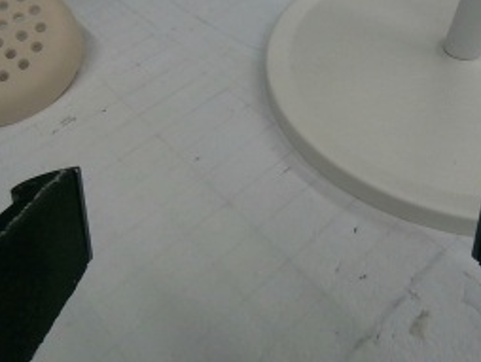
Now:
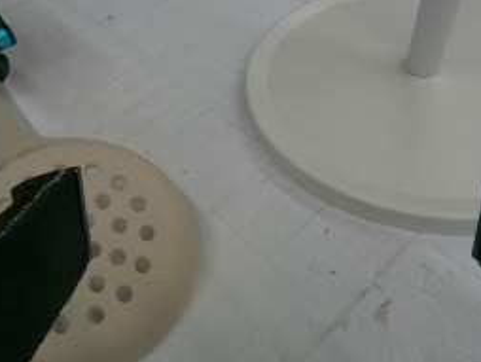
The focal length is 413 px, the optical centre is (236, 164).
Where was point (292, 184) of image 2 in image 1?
[317, 176]
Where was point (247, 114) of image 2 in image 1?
[266, 96]
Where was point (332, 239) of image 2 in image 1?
[362, 239]
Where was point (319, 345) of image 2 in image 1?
[348, 360]
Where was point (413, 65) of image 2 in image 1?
[453, 46]
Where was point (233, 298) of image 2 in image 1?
[252, 302]
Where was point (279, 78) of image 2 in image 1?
[303, 57]
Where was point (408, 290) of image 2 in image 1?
[447, 301]
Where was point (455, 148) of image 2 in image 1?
out of view
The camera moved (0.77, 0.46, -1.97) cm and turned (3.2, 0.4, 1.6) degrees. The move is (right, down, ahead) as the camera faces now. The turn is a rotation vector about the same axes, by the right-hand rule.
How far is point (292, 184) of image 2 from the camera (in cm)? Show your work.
In image 1: (317, 176)
Lens distortion: small
Without the rotation = (317, 176) rotated by (-3.2, -0.4, -1.6) degrees = (315, 197)
Disparity in x = 315 - 292 = 23 px
Pixels from centre = 315 - 236 = 79 px
Depth = (focal length * move right - pixels from centre * move ahead) / disparity = (413 * 0.77 - 79 * (-1.97)) / 23 = (318.01 - (-155.63)) / 23 = 473.64 / 23 = 20.6 cm
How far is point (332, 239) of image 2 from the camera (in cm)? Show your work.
In image 1: (362, 239)
Lens distortion: small
Without the rotation = (362, 239) rotated by (-3.2, -0.4, -1.6) degrees = (363, 259)
Disparity in x = 363 - 332 = 31 px
Pixels from centre = 363 - 236 = 127 px
Depth = (focal length * move right - pixels from centre * move ahead) / disparity = (413 * 0.77 - 127 * (-1.97)) / 31 = (318.01 - (-250.19)) / 31 = 568.2 / 31 = 18.3 cm
